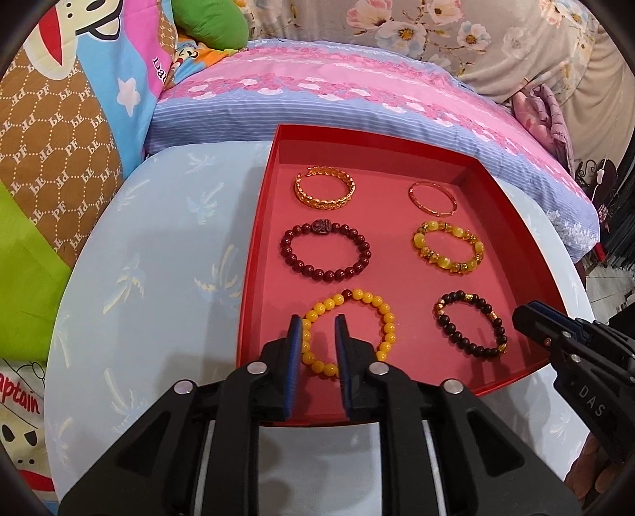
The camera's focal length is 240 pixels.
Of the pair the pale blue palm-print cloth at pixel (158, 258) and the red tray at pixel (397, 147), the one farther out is the red tray.
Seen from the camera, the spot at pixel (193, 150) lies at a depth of 10.4 in.
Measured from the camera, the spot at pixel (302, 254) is 7.3 in away.
